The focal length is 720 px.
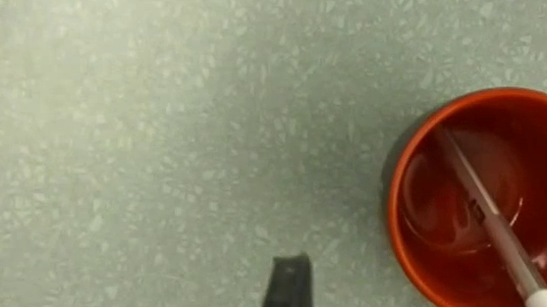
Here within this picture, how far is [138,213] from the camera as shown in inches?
13.55

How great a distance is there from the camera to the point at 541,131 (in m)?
0.280

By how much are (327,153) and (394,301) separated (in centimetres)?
7.9

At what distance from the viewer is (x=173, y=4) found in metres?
0.341

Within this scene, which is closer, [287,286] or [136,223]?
[287,286]

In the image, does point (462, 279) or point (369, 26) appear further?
point (369, 26)

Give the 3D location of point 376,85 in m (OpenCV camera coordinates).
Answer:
(0.049, -0.032, 0.339)

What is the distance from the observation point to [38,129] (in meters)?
0.344

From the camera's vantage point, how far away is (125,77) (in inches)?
13.48

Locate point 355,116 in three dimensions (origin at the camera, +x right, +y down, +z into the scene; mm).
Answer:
(39, -18, 340)

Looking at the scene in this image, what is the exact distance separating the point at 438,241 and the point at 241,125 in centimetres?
10.7

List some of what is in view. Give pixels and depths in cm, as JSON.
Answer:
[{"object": "pen", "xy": [510, 252], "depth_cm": 26.5}]

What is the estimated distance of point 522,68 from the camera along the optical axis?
33.6 centimetres

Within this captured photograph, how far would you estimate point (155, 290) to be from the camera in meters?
0.345

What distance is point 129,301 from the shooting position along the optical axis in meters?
0.345

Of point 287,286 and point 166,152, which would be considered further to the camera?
point 166,152

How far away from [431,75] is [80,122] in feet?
0.538

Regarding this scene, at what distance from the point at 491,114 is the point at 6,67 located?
0.710 ft
